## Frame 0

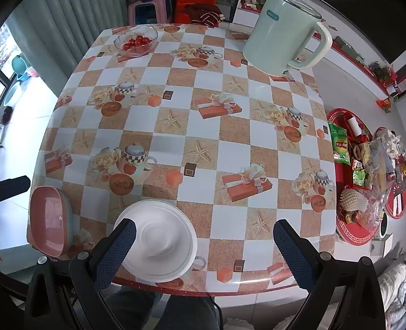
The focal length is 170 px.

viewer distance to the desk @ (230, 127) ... 335 millimetres.
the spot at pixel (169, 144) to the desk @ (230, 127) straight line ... 126 millimetres.
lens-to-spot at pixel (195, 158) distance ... 311 millimetres.
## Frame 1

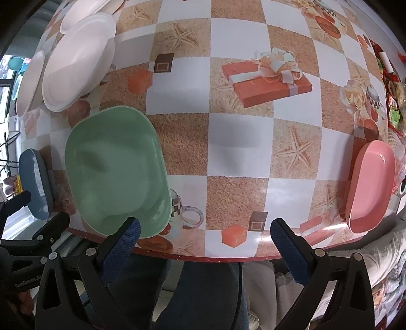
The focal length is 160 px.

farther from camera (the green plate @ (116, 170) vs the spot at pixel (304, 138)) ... The green plate @ (116, 170).
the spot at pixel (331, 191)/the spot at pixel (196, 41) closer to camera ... The spot at pixel (196, 41).
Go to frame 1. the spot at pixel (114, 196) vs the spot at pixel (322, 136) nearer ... The spot at pixel (322, 136).
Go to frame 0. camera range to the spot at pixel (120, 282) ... 233 millimetres.
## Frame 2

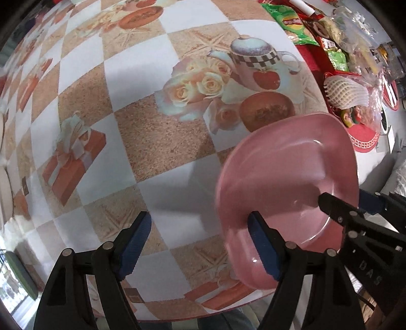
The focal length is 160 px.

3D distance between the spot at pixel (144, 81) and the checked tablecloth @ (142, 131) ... 44 millimetres.
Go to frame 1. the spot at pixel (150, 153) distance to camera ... 165 millimetres.
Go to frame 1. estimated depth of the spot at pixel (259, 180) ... 165 millimetres.
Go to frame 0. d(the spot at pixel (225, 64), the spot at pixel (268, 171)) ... 298 millimetres.
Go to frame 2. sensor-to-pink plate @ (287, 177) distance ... 117 millimetres.
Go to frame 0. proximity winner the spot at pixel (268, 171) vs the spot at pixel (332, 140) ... The spot at pixel (268, 171).
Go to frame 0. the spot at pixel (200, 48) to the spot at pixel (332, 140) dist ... 624 millimetres.
